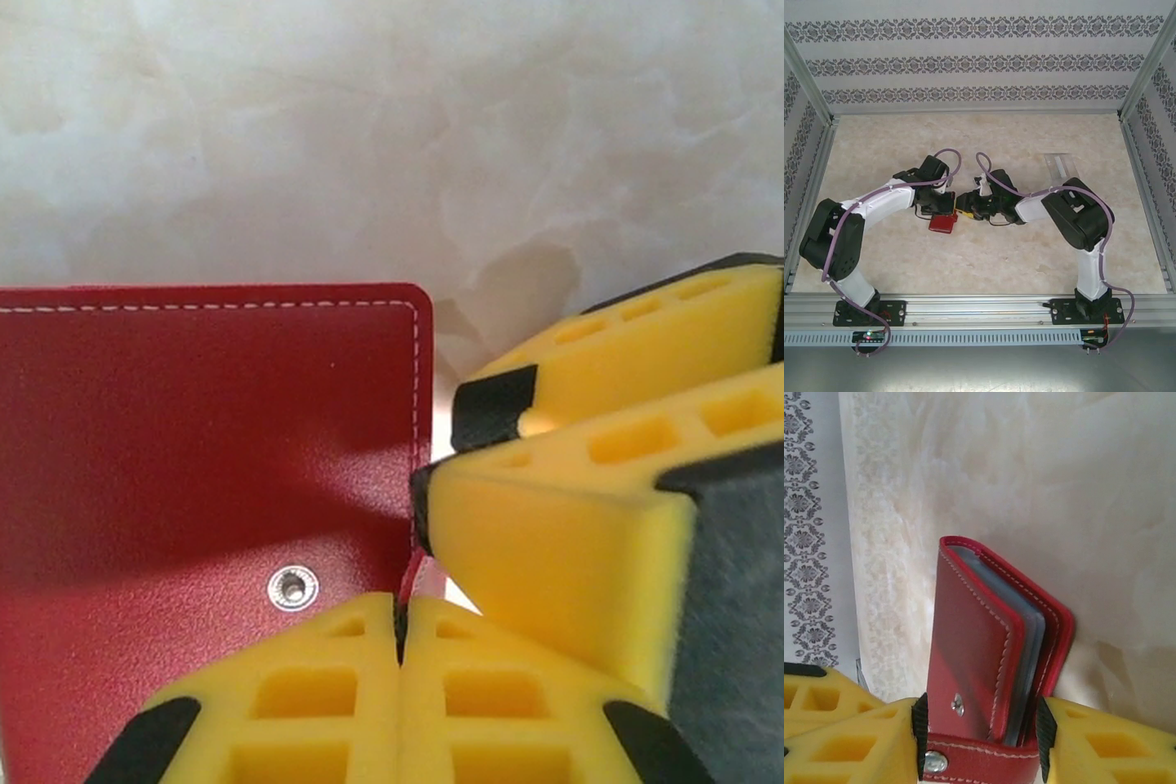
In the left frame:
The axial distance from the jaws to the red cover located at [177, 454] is 2.2 centimeters.
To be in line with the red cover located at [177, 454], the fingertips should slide 3.7 centimeters left.
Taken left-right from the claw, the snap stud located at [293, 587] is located 1.9 centimeters left.
